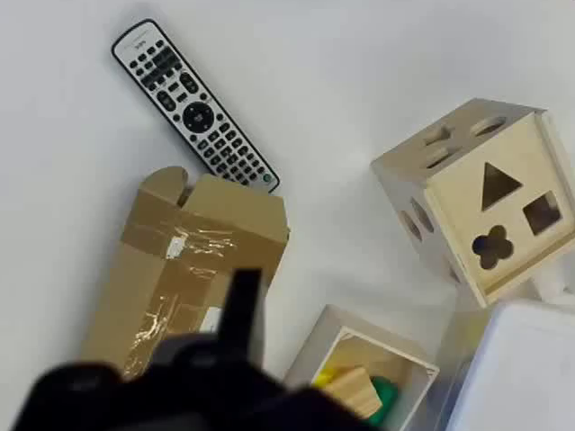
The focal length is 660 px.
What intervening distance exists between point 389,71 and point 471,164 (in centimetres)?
15.7

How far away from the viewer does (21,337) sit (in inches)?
27.29

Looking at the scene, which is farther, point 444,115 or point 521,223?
point 444,115

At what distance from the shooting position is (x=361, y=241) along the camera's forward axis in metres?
0.738

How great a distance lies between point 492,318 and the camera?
661 mm

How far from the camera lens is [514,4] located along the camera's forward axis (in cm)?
70.9

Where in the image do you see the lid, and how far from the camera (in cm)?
[542,370], 69.0 cm

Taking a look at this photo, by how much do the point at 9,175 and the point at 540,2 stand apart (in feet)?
1.916

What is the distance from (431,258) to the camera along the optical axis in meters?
0.703

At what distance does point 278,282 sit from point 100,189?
0.212 meters

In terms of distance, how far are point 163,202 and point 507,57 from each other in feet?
1.333

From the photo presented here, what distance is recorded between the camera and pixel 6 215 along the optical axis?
2.169 ft

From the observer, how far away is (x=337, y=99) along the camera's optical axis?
694 millimetres

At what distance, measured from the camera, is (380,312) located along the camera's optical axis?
76.3cm

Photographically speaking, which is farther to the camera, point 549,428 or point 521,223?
point 549,428

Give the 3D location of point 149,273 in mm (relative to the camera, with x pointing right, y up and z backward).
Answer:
(-130, -55, -633)

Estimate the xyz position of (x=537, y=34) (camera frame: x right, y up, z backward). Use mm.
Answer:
(277, 201, -722)
